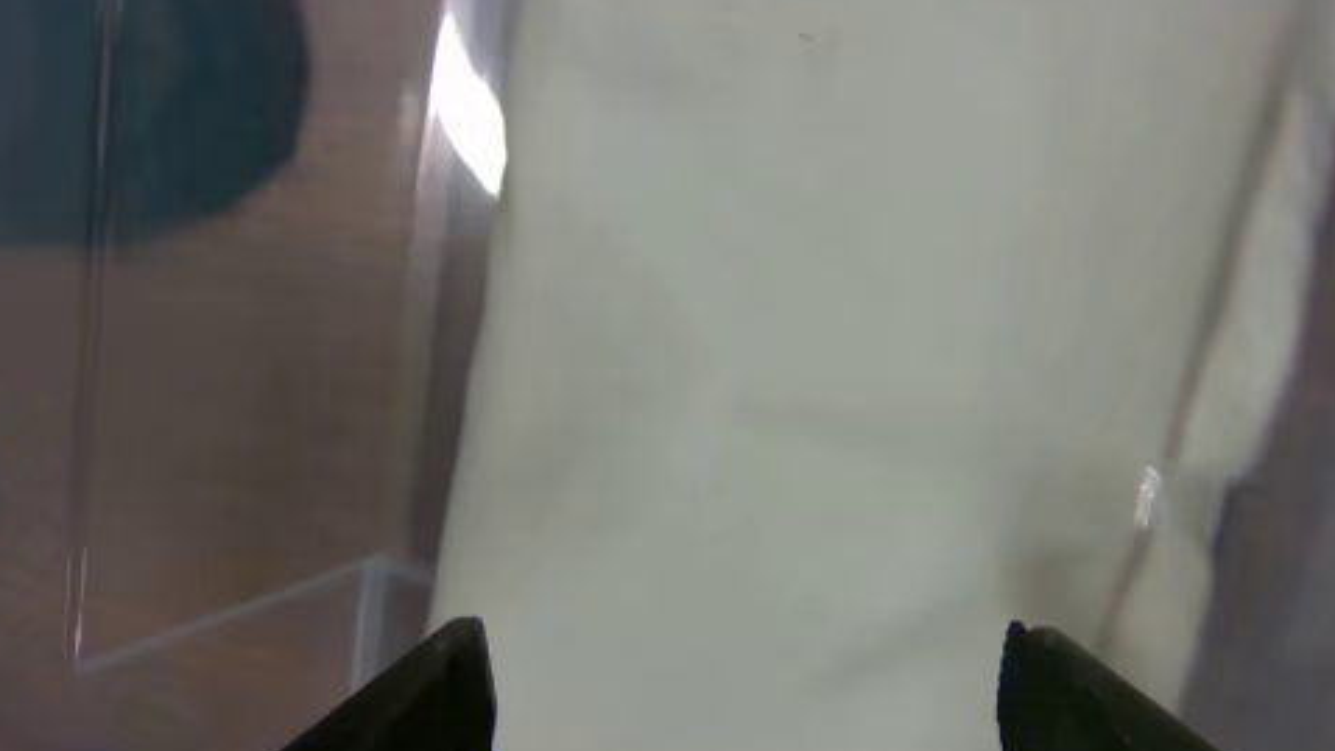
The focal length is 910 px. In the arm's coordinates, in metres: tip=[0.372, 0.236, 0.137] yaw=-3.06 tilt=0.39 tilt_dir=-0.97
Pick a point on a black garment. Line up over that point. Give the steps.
Black garment: at (90, 1)
Going straight down, the gripper lands at: (884, 417)
Error right in the image: about -0.249 m
Error up in the image: about 0.121 m
Image right, in the arm's axes = (cos(yaw), sin(yaw)) = (cos(-3.06), sin(-3.06)) = (-0.997, -0.082)
Image up, in the arm's axes = (-sin(yaw), cos(yaw)) = (0.082, -0.997)
Move = error right * image right + error up * image up = -0.249 * (-0.997, -0.082) + 0.121 * (0.082, -0.997) = (0.258, -0.100) m
Target = tip + move = (0.372, 0.236) + (0.258, -0.100) = (0.630, 0.136) m
Length of the move = sqrt(0.258^2 + (-0.100)^2) = 0.277 m
Lined up before the move (within 0.02 m)? 0.277 >= 0.02, so no
